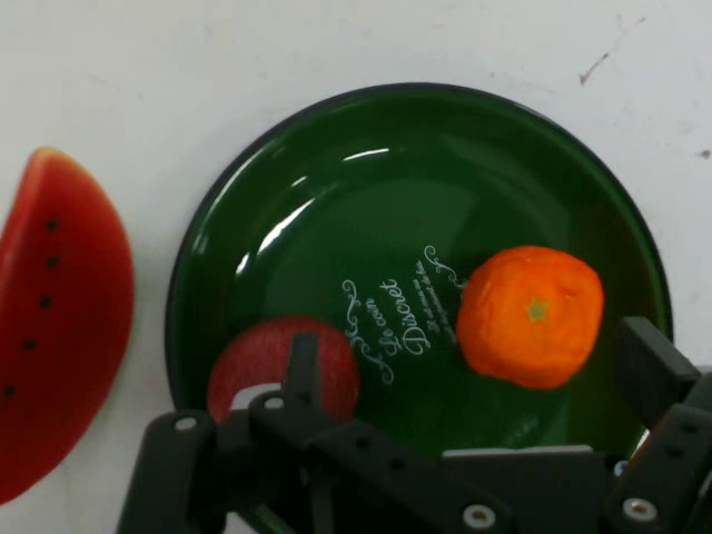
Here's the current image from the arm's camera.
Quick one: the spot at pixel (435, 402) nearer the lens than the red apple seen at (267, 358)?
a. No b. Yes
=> a
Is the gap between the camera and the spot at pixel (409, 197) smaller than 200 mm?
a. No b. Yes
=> a
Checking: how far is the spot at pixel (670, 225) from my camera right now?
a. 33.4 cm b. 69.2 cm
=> a
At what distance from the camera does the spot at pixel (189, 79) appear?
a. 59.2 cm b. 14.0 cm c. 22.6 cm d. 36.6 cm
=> d
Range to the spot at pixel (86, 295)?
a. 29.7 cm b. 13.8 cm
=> a
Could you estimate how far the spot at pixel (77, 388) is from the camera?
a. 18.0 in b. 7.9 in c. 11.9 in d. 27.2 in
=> c
